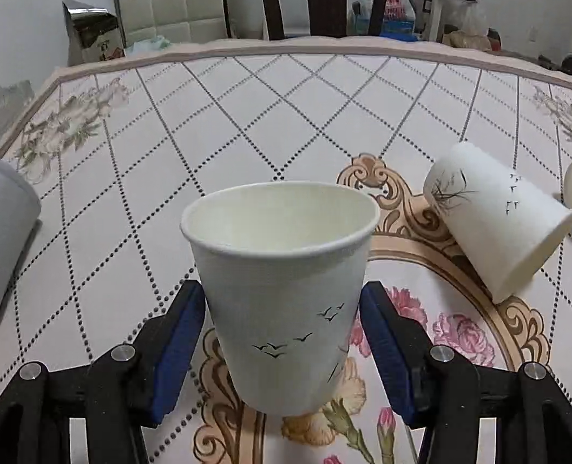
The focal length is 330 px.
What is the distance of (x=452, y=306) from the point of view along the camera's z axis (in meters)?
0.182

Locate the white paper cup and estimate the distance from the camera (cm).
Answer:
(282, 295), 9.0 cm

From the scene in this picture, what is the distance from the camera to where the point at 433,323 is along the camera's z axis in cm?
17.7

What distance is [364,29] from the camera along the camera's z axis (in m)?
1.549

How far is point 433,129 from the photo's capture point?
277mm

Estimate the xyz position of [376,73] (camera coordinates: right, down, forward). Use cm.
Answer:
(10.5, -17.9, 33.8)

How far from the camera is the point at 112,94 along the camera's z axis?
33.8cm

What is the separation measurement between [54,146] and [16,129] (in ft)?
0.390

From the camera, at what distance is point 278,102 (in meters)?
0.305

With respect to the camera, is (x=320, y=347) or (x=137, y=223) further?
(x=137, y=223)

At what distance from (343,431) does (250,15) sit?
7.153 ft

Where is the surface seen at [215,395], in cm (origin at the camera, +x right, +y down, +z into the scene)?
(-3.7, 8.7, 16.0)

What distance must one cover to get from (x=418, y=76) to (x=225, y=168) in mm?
253

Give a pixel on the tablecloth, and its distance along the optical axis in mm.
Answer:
[339,95], 310 mm

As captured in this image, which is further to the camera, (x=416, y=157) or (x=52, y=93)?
(x=52, y=93)

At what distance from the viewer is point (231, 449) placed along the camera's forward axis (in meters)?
0.142

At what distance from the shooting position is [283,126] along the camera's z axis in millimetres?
282

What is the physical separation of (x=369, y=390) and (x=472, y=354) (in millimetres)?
66

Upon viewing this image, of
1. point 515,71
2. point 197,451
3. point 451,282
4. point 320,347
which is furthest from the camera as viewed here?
point 515,71
